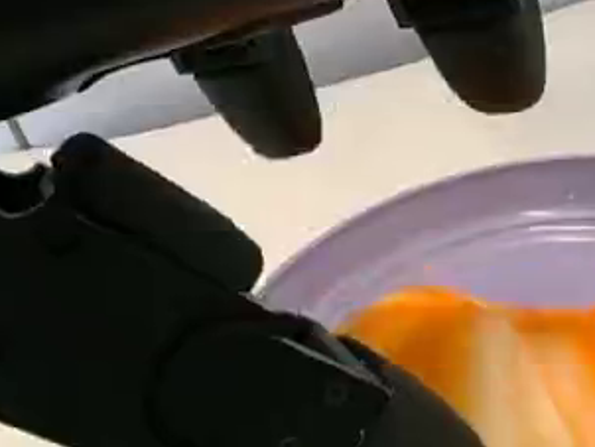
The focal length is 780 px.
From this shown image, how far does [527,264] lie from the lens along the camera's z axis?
0.266 m

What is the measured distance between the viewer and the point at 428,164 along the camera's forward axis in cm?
36.9

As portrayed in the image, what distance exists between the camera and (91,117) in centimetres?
52.1

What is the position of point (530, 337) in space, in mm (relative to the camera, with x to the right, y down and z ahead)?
(52, 26, 170)

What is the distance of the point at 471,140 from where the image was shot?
0.376 metres

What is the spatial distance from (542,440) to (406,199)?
144mm

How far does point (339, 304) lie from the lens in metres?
0.278

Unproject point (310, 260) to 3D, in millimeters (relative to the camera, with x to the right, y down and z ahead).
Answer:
(5, 13, 286)

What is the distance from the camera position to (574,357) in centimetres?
16.6

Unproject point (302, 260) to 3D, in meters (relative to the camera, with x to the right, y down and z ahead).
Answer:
(0.002, 0.013, 0.285)

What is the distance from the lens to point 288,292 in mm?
277

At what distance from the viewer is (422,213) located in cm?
29.0

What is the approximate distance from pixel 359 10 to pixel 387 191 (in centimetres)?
18.5

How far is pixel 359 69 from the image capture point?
19.97 inches
